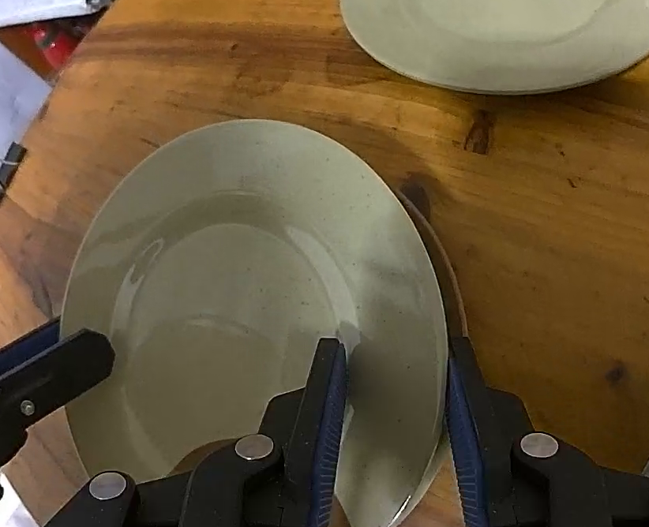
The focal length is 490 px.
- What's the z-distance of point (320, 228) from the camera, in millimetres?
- ~142 millimetres
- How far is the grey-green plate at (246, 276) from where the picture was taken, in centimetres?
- ~15.5 centimetres
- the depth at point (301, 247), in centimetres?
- ~14.6 centimetres
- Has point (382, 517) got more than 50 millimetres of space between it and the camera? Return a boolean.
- True
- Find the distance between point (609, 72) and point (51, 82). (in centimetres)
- ~118.9 centimetres
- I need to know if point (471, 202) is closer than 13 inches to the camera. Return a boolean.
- True
